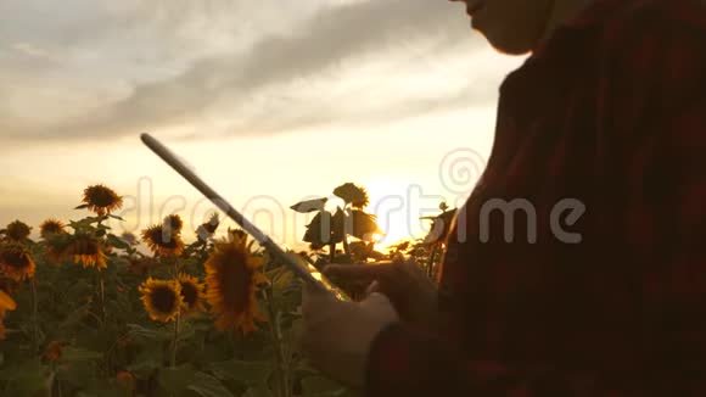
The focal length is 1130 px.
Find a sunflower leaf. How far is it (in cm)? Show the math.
Position in the image: (241, 370)
Opposite edges: (206, 369), (270, 373)
Apparent size = sqrt((270 - 206)^2 + (373 - 369)^2) = 64 px
Actual size ≈ 13.7 cm
Distance = focal length * actual size / apparent size = 1130 * 13.7 / 64 = 241.9 cm
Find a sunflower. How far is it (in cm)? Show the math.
Position in the image: (234, 284)
Opposite edges: (231, 234), (235, 329)
Apparent size = sqrt((235 - 231)^2 + (329 - 234)^2) = 95 px
Actual size ≈ 17.3 cm
Distance = focal length * actual size / apparent size = 1130 * 17.3 / 95 = 205.8 cm
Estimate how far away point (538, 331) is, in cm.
146.9
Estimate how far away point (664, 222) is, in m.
1.37
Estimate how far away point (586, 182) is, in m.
1.45
